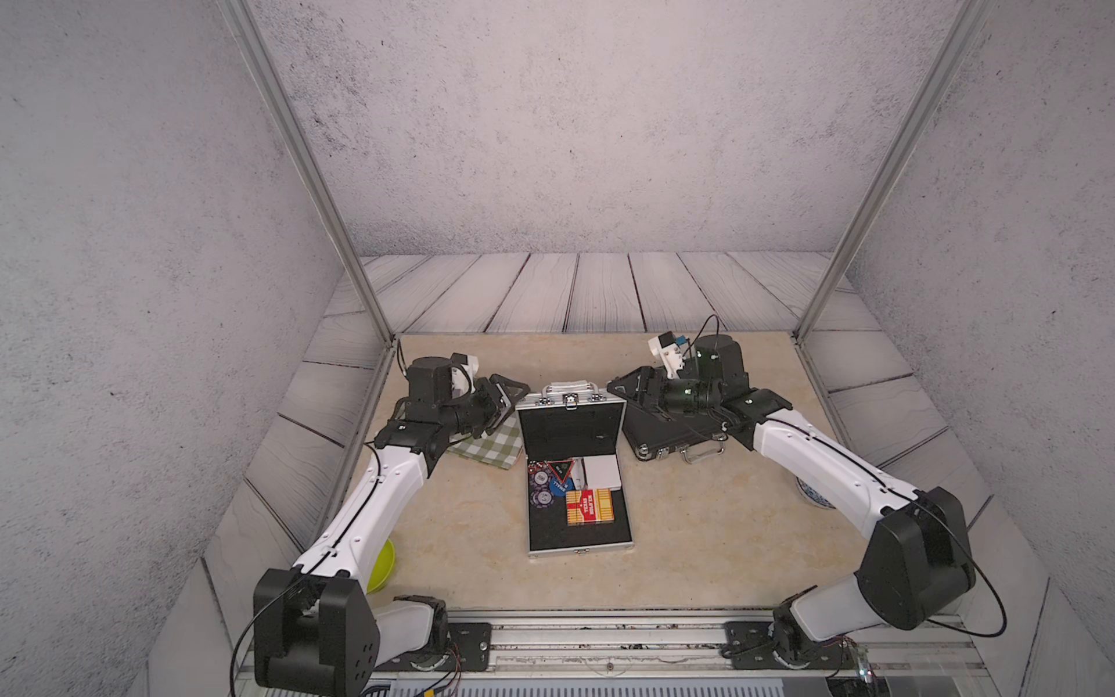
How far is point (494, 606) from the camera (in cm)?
79.9
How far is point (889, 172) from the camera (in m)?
0.894
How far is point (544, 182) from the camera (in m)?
0.944
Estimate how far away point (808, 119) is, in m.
0.850
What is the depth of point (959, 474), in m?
0.776
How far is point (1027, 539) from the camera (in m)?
0.658
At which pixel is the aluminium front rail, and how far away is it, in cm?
(594, 649), 75.7 cm
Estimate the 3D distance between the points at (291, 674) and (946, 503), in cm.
65.8
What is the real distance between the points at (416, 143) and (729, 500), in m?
0.972
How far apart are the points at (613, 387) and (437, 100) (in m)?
0.629
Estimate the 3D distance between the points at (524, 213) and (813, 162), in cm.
61.9
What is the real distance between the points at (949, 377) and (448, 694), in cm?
102.1
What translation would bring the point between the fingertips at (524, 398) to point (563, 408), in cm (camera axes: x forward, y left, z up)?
-1.1, -7.0, -1.8
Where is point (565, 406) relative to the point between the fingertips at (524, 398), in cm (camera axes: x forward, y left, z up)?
-1.2, -7.4, -1.5
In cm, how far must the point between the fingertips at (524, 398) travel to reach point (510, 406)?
9.3
